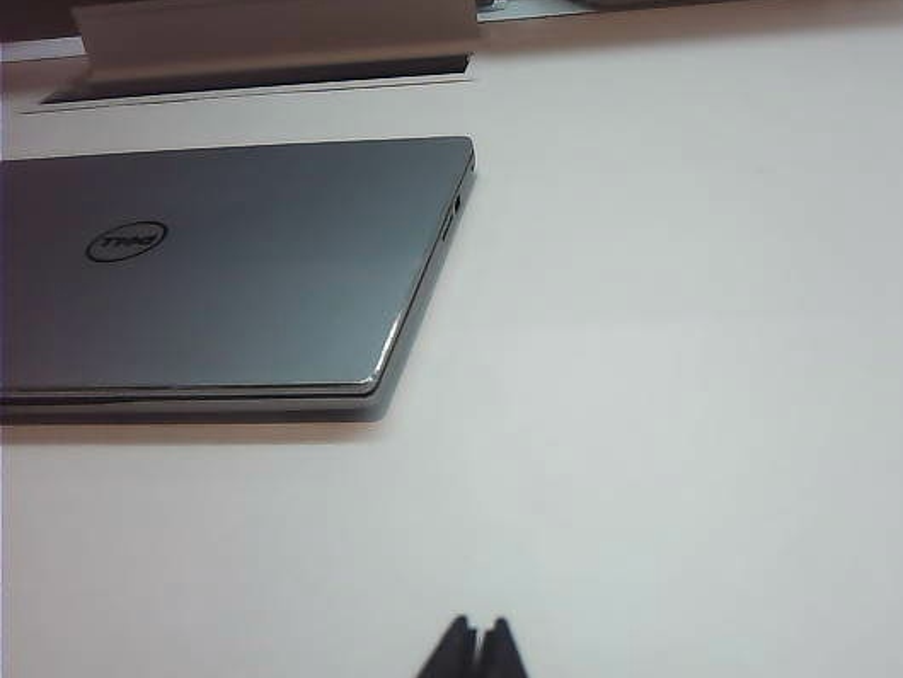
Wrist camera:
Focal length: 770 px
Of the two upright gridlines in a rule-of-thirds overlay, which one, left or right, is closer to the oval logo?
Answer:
left
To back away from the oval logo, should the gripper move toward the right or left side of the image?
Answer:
right
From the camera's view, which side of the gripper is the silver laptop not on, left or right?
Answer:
right
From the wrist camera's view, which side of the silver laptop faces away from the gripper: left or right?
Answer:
left
